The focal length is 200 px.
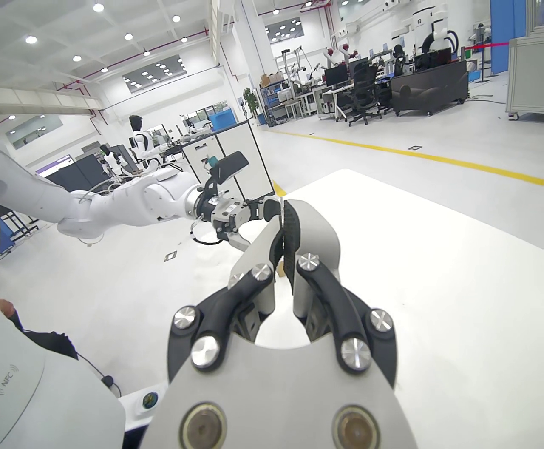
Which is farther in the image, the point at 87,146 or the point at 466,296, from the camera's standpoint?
the point at 87,146

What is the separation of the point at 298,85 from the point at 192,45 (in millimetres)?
3573

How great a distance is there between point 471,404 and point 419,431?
0.062m

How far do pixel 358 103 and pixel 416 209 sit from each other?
15.923ft

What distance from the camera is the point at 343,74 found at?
15.325 ft

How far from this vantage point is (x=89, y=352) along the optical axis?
136.8 cm

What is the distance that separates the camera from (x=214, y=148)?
7.170ft

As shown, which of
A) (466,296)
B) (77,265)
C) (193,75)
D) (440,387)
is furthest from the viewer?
(193,75)

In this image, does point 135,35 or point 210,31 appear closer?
point 135,35

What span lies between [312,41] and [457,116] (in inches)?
217.89

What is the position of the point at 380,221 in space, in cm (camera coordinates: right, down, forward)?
(24.2, 1.1, 46.8)

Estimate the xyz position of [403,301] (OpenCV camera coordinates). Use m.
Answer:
(0.193, 0.128, 0.302)

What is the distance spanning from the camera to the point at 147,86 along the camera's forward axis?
238.44 inches

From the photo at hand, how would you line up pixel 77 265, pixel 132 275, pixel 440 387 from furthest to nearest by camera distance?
pixel 77 265
pixel 132 275
pixel 440 387

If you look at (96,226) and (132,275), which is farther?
(132,275)

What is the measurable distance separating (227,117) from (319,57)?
4.643m

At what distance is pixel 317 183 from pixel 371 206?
26.7cm

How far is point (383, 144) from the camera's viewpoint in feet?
9.551

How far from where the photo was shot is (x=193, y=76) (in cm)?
622.6

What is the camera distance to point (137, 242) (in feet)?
9.413

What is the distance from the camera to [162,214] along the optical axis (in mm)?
433

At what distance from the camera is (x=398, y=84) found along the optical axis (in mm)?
3614

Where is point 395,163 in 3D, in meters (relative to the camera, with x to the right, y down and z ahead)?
(1.363, -0.613, 2.302)
